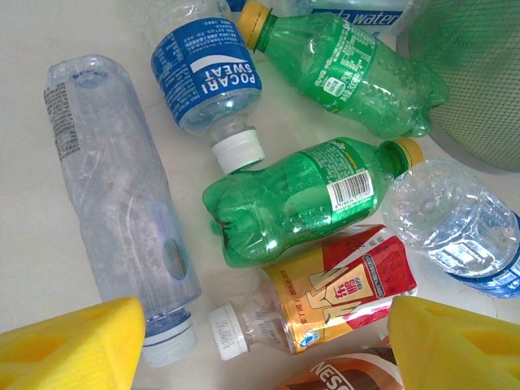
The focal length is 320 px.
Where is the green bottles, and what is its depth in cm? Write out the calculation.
Position in the image: (292, 195)
Edge pixels: (292, 154), (329, 234)
Span in pixels = sqrt((329 - 292)**2 + (234 - 154)**2) = 88 px
Real span ~ 5.7 cm
Depth = focal length * real span / span in pixels = 320 * 5.7 / 88 = 20.7 cm
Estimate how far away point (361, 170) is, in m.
0.199
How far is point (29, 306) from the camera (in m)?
0.199
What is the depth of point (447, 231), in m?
0.183
